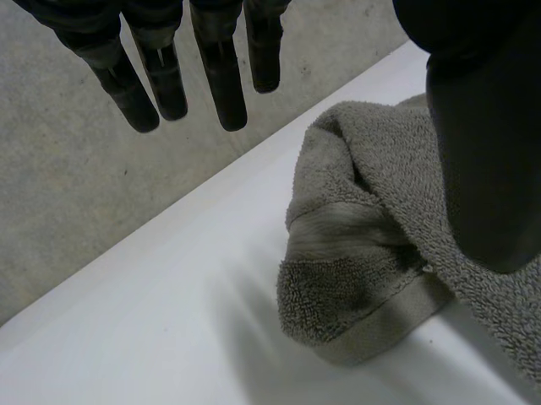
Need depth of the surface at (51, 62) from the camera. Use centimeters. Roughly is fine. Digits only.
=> 53
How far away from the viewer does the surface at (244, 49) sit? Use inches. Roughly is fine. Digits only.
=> 25
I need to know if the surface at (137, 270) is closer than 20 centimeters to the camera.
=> nope
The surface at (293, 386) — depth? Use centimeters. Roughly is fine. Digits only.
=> 18
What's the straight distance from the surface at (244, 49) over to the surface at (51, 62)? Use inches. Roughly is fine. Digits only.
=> 13
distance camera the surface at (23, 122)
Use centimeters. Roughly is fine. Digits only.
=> 53
